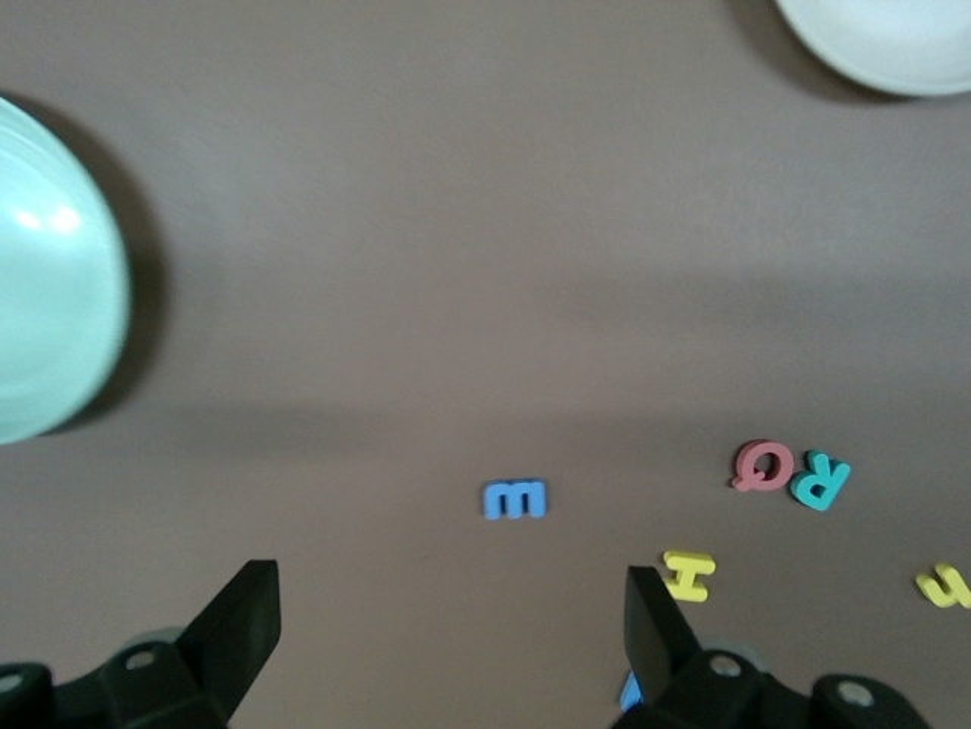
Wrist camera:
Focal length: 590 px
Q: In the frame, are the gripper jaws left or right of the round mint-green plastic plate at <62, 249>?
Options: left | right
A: right
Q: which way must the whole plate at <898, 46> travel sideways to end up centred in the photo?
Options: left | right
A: left
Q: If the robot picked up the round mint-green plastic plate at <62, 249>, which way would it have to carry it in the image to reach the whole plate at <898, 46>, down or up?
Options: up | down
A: up
